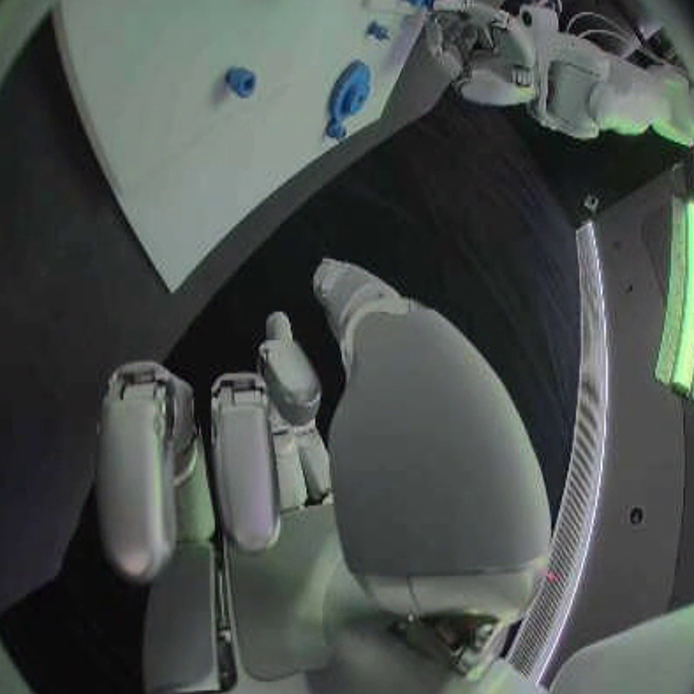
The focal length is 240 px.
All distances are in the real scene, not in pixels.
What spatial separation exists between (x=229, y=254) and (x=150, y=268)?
0.119 meters

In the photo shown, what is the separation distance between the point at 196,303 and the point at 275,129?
0.181m

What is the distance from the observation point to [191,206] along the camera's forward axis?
0.484 feet

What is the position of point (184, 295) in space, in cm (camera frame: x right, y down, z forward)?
(-17.4, -4.7, 21.7)

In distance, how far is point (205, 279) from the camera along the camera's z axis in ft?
0.788

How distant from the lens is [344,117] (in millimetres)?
230

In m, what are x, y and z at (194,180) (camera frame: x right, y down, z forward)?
(-0.107, -0.097, 0.134)

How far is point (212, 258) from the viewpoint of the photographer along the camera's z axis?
23.0 centimetres

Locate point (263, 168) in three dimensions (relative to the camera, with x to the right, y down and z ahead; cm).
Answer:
(-8.0, -14.0, 19.9)

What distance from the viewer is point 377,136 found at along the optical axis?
42.5cm

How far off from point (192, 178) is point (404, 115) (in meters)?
0.527

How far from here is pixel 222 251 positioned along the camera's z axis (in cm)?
24.1

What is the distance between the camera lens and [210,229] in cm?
18.8

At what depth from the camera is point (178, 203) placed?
133 millimetres

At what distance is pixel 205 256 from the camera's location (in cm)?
21.5
